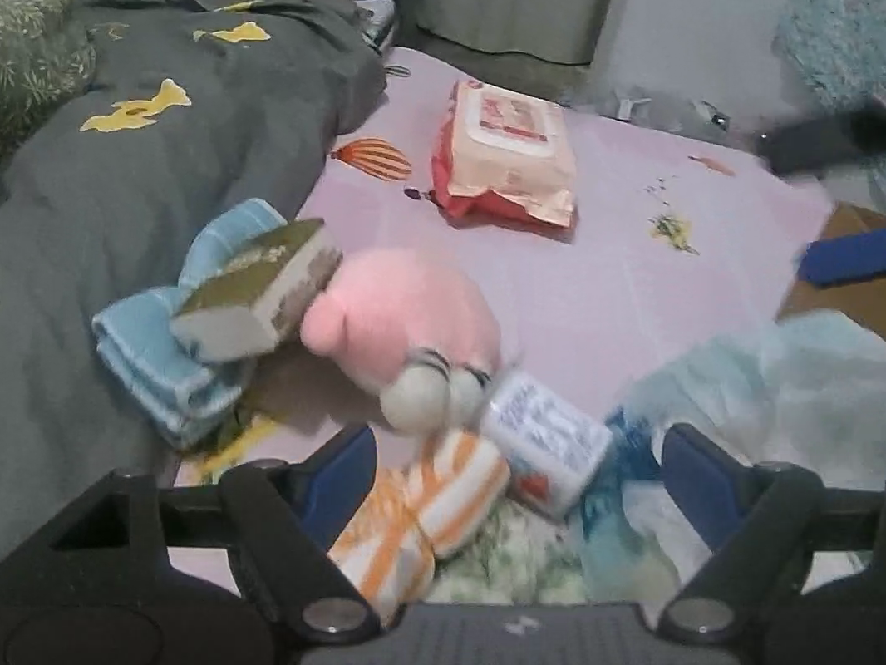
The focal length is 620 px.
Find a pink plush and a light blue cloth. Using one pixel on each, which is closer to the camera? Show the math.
Pink plush: pixel (410, 327), depth ≈ 25.9 cm
Light blue cloth: pixel (188, 396), depth ≈ 22.6 cm
Comparison: 22.6 < 25.9
Closer to the camera: light blue cloth
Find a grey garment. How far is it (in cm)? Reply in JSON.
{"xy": [40, 418], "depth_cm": 19.9}
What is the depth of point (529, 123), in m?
0.525
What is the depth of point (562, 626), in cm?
5.9
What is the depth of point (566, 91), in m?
2.242
